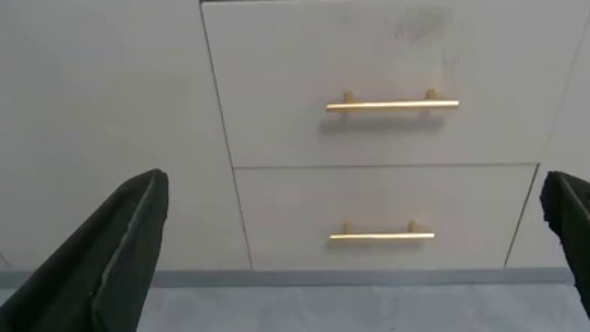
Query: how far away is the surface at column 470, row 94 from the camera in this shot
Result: 58.7 cm
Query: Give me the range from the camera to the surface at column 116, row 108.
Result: 62.3 cm
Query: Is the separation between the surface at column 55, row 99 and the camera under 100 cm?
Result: yes
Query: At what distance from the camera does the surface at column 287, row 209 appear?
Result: 72.8 cm
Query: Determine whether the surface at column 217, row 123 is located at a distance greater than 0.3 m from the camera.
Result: yes
